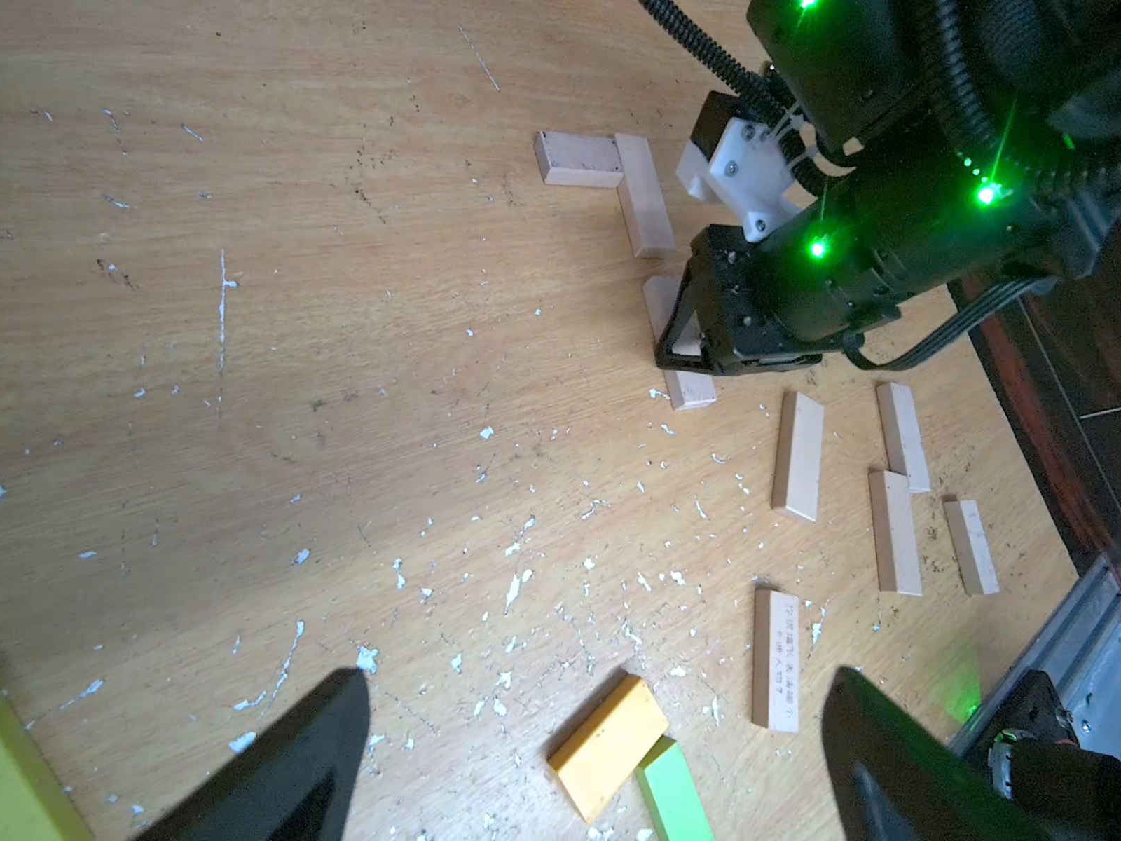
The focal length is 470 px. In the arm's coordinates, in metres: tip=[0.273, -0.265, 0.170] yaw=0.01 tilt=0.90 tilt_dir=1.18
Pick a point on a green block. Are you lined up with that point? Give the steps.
Green block: pixel (664, 772)
Going straight down, the gripper lands at: (443, 640)
Offset right in the image ≈ 0.116 m
Offset up in the image ≈ -0.063 m
Image right, in the arm's axes = (cos(yaw), sin(yaw)) = (cos(0.01), sin(0.01)) = (1.000, 0.010)
Image up, in the arm's axes = (-sin(yaw), cos(yaw)) = (-0.010, 1.000)
Move = offset right × image right + offset up × image up = 0.116 × (1.000, 0.010) + (-0.063) × (-0.010, 1.000) = (0.117, -0.062) m
Goal = tip + move = (0.273, -0.265) + (0.117, -0.062) = (0.390, -0.327) m
Length of the move = √(0.117² + (-0.062)²) = 0.132 m
Lined up (within 0.02 m)? 0.132 ≥ 0.02, so no
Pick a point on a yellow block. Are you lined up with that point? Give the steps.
Yellow block: pixel (594, 760)
Going straight down, the gripper lands at: (443, 640)
Offset right in the image ≈ 0.074 m
Offset up in the image ≈ -0.053 m
Image right, in the arm's axes = (cos(yaw), sin(yaw)) = (cos(0.01), sin(0.01)) = (1.000, 0.010)
Image up, in the arm's axes = (-sin(yaw), cos(yaw)) = (-0.010, 1.000)
Move = offset right × image right + offset up × image up = 0.074 × (1.000, 0.010) + (-0.053) × (-0.010, 1.000) = (0.075, -0.052) m
Goal = tip + move = (0.273, -0.265) + (0.075, -0.052) = (0.348, -0.317) m
Length of the move = √(0.075² + (-0.052)²) = 0.091 m
Lined up (within 0.02 m)? 0.091 ≥ 0.02, so no
